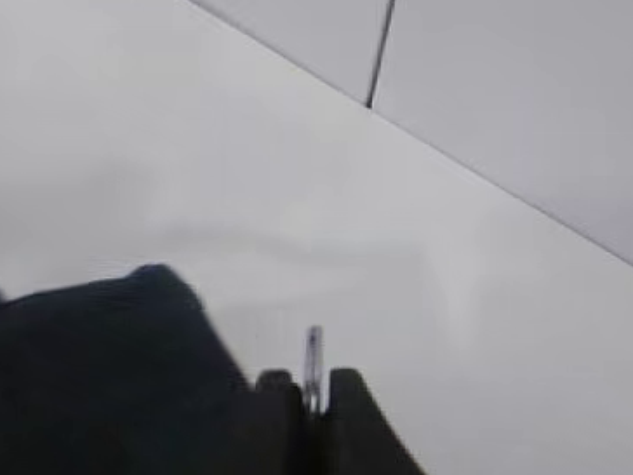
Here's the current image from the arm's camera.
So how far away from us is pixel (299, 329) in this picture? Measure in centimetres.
39.0 centimetres.
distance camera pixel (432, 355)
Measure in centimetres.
38.8 centimetres.
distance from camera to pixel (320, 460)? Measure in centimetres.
Close to 10.5 centimetres.
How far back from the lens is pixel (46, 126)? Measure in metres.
The depth is 0.460 metres.
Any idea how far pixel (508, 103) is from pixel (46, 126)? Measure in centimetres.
About 24.3 centimetres.
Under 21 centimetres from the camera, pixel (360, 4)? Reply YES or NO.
NO.
